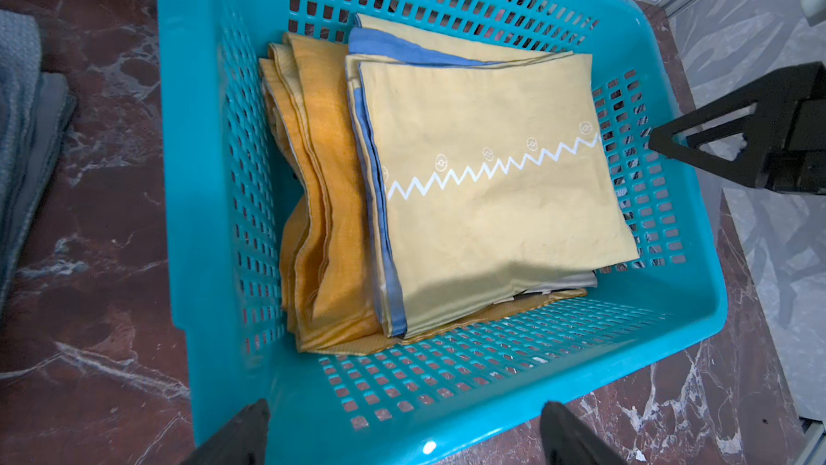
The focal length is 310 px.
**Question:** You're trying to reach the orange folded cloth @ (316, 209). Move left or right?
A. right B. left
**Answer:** B

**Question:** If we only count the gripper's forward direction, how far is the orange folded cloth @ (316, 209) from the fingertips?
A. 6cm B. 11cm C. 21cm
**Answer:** B

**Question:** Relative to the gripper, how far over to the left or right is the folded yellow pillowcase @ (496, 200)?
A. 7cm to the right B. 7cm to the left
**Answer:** A

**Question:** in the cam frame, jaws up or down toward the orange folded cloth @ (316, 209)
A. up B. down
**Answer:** A

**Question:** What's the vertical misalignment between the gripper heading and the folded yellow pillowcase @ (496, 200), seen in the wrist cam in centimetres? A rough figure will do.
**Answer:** 1cm up

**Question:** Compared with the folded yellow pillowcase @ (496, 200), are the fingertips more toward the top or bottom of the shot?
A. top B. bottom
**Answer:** B

